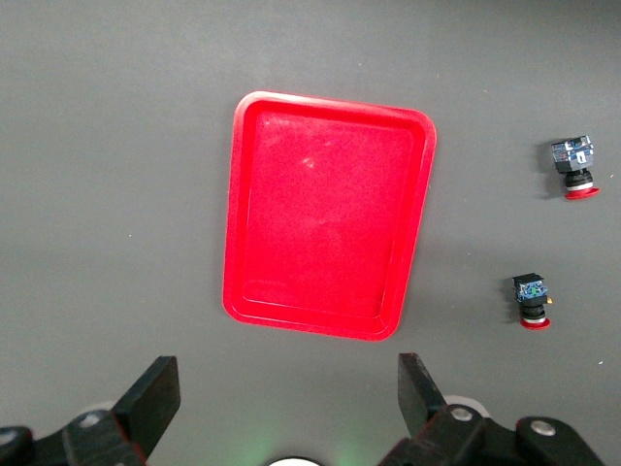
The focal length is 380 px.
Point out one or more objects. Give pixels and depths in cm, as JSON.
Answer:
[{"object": "red tray", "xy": [330, 215], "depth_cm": 54.6}]

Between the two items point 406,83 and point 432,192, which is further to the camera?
point 432,192

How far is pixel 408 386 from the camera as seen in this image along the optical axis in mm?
132

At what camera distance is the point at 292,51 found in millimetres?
491

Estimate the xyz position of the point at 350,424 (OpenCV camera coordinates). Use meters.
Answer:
(0.064, 0.321, 0.641)

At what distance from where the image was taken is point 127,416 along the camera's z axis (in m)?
0.114

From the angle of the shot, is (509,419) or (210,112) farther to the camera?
(509,419)

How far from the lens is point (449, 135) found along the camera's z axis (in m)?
0.507

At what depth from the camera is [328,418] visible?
640 millimetres

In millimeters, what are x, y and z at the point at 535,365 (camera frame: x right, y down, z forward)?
(351, 203, 591)

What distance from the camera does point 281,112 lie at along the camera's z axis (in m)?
0.506

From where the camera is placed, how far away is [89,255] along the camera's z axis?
58.6cm

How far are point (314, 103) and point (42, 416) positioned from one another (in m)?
0.723

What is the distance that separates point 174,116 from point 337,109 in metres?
0.228

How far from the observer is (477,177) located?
520 millimetres

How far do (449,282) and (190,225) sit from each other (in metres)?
0.398

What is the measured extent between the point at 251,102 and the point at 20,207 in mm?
400

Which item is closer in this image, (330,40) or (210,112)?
(330,40)
